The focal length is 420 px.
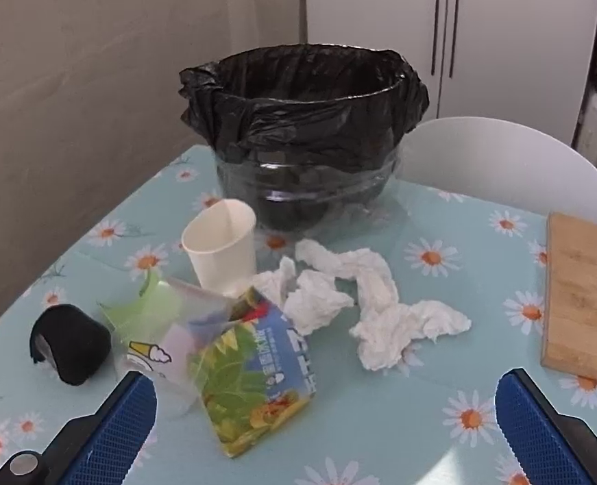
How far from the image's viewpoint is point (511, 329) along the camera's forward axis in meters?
0.38

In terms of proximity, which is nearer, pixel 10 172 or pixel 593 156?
pixel 10 172

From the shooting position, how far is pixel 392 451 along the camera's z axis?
0.30 metres

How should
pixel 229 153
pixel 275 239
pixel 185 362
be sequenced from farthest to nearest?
pixel 275 239, pixel 229 153, pixel 185 362

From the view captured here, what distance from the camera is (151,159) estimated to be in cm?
92.2

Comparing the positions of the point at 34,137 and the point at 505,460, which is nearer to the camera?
the point at 505,460

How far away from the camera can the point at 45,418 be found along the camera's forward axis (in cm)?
33.3

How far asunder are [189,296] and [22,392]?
24.7 cm

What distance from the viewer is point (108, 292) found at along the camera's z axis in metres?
0.46

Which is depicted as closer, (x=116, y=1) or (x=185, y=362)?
(x=185, y=362)

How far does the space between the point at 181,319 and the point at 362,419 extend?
6.63 inches

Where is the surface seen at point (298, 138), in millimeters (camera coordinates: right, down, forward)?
(0, -96, 382)

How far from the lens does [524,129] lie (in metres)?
0.58

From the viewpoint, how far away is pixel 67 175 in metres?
0.72

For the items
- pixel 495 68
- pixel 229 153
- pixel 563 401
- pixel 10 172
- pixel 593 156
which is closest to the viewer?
pixel 563 401

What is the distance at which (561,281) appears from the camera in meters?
0.40

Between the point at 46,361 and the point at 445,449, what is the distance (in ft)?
1.32

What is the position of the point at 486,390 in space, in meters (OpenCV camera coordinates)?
(0.166, 0.131, 0.333)

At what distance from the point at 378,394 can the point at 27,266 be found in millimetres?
669

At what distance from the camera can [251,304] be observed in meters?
0.30

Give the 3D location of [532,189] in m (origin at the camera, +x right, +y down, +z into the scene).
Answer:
(0.355, -0.084, 0.569)

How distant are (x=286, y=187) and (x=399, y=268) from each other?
15.4 centimetres

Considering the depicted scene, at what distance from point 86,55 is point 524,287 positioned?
811 millimetres
